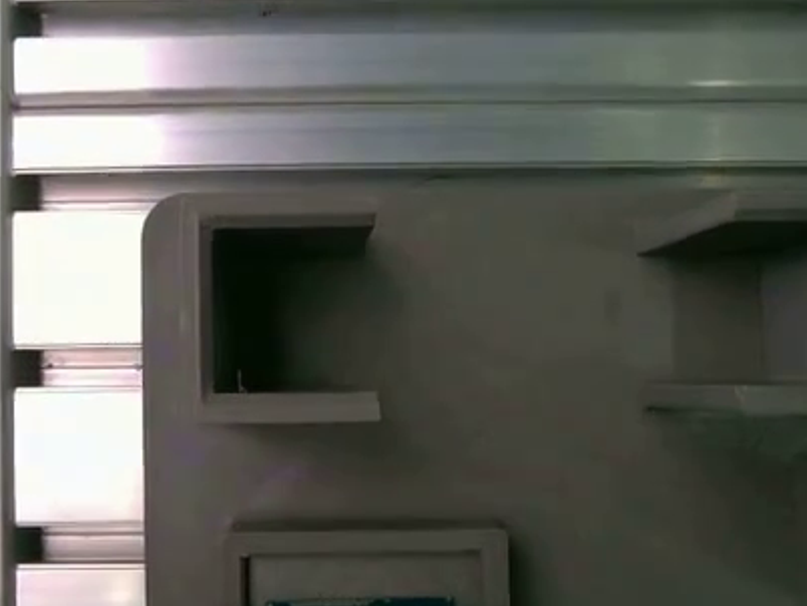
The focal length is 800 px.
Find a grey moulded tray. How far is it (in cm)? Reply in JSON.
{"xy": [793, 287], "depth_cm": 15.9}
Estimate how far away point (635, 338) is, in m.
0.17
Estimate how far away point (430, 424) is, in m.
0.17
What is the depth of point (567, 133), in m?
0.18
